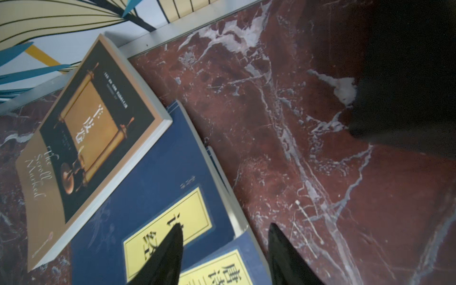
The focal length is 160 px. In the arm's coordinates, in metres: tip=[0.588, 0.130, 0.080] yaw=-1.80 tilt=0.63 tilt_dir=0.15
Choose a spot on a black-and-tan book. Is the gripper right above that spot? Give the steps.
Black-and-tan book: pixel (106, 120)
Where the gripper would land: (231, 221)
Gap right in the picture: about -0.138 m
Gap up in the picture: about 0.077 m
Picture right, in the arm's axes = (cos(yaw), sin(yaw)) = (cos(-1.80), sin(-1.80)) = (-0.227, -0.974)
Picture up, in the arm's axes = (-sin(yaw), cos(yaw)) = (0.974, -0.227)
Move = gap right * picture right + gap up * picture up = -0.138 * (-0.227, -0.974) + 0.077 * (0.974, -0.227) = (0.106, 0.117) m
Goal = tip + move = (0.588, 0.130) + (0.106, 0.117) = (0.694, 0.247) m
Distance to move = sqrt(0.106^2 + 0.117^2) = 0.158 m
Lined up (within 0.02 m)? 0.158 >= 0.02, so no
